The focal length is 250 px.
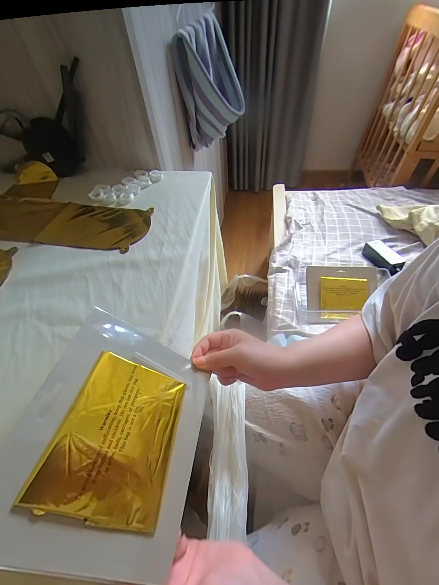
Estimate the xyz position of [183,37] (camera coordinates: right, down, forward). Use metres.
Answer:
(-0.087, -0.611, 0.608)

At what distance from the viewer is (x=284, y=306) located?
74.5 centimetres

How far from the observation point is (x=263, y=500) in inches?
17.98

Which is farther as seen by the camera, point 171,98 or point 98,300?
point 171,98

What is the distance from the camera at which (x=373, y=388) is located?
322 millimetres

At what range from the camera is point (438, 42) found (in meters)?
1.13

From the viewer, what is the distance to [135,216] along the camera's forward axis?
48.2 centimetres

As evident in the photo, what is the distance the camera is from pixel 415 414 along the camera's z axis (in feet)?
0.80

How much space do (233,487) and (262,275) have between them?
123.0 centimetres

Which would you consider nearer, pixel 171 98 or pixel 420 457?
pixel 420 457

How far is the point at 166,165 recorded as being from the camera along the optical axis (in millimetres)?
630

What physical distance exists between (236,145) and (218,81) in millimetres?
705

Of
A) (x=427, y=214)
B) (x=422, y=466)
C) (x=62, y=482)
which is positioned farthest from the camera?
(x=427, y=214)

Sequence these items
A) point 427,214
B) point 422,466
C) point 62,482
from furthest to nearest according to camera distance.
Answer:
point 427,214 → point 422,466 → point 62,482

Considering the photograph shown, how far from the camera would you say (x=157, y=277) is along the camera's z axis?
1.264 feet

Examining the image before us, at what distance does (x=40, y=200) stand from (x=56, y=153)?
0.13 meters

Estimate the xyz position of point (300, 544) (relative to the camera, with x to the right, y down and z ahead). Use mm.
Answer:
(114, 353, 355)

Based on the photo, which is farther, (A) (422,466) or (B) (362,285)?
(B) (362,285)

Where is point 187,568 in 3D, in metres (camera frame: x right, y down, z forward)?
(-0.031, 0.267, 0.247)

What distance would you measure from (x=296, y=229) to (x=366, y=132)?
52.62 inches

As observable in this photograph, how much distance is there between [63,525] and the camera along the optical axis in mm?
191

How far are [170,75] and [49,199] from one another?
433 millimetres

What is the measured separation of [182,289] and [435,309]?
0.30m
